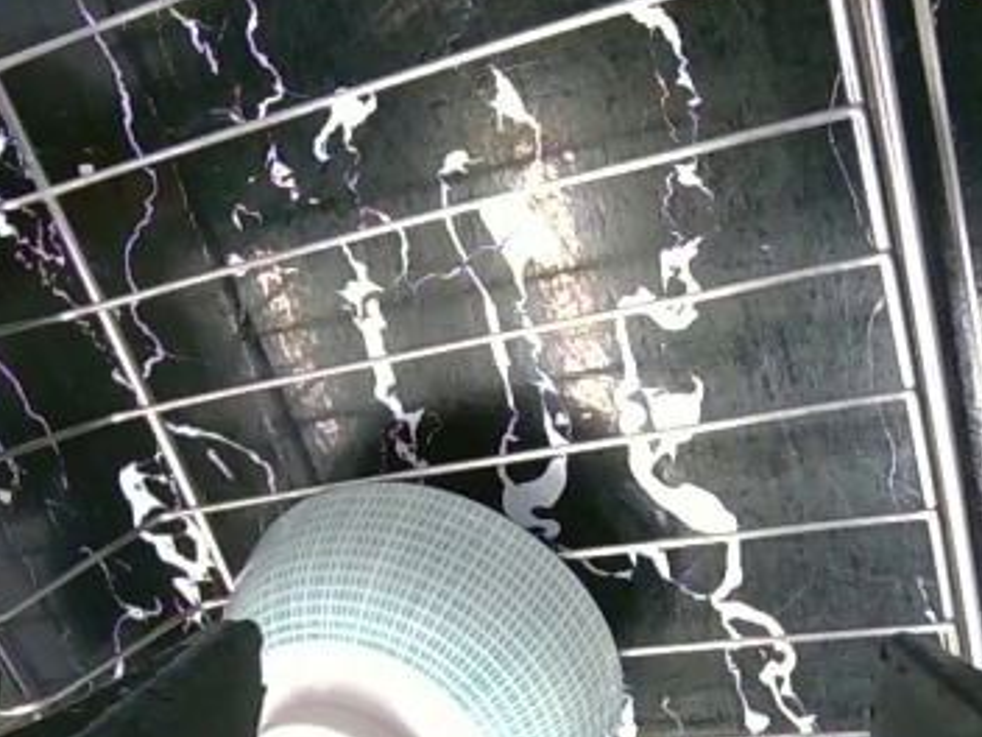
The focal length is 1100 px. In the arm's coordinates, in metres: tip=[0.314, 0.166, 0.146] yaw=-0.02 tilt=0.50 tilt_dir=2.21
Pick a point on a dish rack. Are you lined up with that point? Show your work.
Dish rack: pixel (643, 235)
Going straight down, the gripper lands at: (739, 343)
Gap right in the image ≈ -0.024 m
Gap up in the image ≈ 0.025 m
Image right, in the arm's axes = (cos(yaw), sin(yaw)) = (cos(-0.02), sin(-0.02)) = (1.000, -0.020)
Image up, in the arm's axes = (-sin(yaw), cos(yaw)) = (0.020, 1.000)
Move = gap right × image right + gap up × image up = -0.024 × (1.000, -0.020) + 0.025 × (0.020, 1.000) = (-0.024, 0.025) m
Goal = tip + move = (0.314, 0.166) + (-0.024, 0.025) = (0.290, 0.191) m
Distance to move = √((-0.024)² + 0.025²) = 0.035 m
Lined up (within 0.02 m)? 0.035 ≥ 0.02, so no
